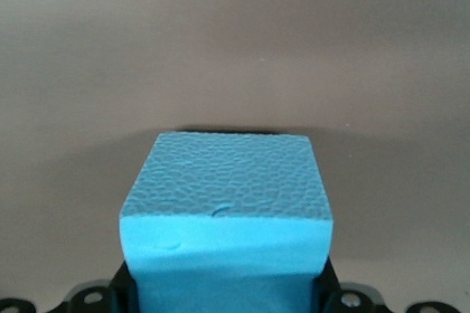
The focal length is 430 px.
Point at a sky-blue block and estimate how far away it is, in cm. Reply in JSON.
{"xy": [226, 215], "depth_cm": 11.9}
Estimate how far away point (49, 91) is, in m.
0.178
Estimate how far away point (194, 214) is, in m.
0.118
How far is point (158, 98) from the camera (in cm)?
18.1
